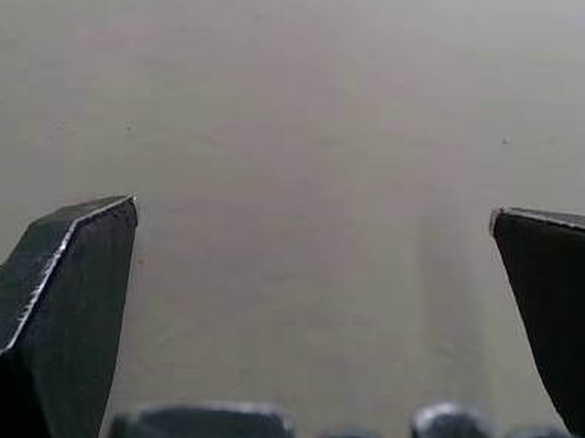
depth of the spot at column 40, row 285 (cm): 7
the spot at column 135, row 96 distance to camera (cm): 13
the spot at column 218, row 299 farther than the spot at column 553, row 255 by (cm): 3
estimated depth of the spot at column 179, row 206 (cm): 12
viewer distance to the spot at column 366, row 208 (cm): 14
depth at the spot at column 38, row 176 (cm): 11
